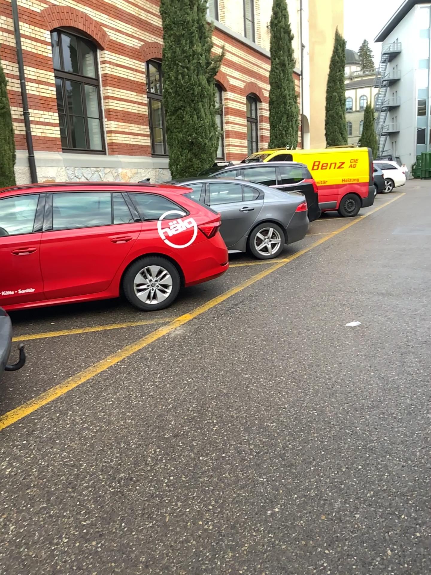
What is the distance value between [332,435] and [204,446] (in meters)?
0.74

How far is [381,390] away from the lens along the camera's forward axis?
129 inches

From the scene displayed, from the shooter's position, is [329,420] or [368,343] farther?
[368,343]

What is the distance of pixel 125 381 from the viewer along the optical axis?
359 cm

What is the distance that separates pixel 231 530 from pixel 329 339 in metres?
2.44

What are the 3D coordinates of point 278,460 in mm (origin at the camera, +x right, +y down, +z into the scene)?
(342, 959, 2555)

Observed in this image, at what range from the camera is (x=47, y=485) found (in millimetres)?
2428

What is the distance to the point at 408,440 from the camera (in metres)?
2.69

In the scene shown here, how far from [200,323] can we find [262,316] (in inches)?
26.1

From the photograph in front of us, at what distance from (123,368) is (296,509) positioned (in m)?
2.02

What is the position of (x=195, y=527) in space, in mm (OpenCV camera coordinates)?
(-85, 1089, 2107)

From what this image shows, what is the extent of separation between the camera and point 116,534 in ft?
6.86

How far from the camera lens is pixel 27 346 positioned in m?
4.28

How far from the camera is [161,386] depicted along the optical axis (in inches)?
138

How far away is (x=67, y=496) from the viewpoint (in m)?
2.34

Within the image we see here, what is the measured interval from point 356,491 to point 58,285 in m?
3.68

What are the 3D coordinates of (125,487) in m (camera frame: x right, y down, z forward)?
(-0.44, 1.03, 2.38)

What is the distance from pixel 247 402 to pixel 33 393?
1.53 meters

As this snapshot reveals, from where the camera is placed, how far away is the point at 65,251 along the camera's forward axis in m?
4.95
